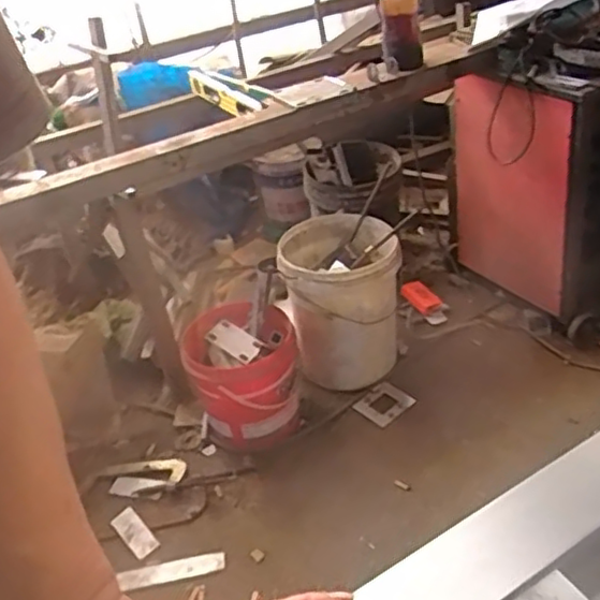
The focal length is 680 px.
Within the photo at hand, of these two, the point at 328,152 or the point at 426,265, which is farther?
the point at 426,265

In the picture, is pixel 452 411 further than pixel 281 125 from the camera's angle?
Yes

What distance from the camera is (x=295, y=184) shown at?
2640 mm

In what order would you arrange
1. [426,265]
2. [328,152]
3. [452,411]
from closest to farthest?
[452,411] → [328,152] → [426,265]

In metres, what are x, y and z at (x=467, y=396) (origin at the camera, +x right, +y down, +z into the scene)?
(0.480, 0.276, 1.940)

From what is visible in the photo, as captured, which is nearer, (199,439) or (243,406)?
(243,406)

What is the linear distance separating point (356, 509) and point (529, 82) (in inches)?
46.72

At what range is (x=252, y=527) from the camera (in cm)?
164.9

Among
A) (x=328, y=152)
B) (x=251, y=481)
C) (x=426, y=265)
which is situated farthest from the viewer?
(x=426, y=265)

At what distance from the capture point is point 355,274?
1.79 meters

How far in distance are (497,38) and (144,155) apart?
1199 millimetres

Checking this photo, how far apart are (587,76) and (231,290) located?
1396 mm

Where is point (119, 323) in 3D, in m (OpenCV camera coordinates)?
(-0.558, 0.071, 2.197)

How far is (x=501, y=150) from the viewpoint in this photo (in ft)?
6.39

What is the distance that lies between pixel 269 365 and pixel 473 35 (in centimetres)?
123.8

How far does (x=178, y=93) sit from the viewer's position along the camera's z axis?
2516 mm

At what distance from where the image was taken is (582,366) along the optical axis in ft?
6.56

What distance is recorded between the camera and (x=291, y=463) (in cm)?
174.9

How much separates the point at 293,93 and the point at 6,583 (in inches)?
58.39

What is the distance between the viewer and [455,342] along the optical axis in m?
2.15

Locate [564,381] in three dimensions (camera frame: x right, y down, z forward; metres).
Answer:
(0.773, 0.239, 1.962)

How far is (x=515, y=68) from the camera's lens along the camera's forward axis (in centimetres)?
180.4

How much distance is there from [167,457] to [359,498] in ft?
1.71
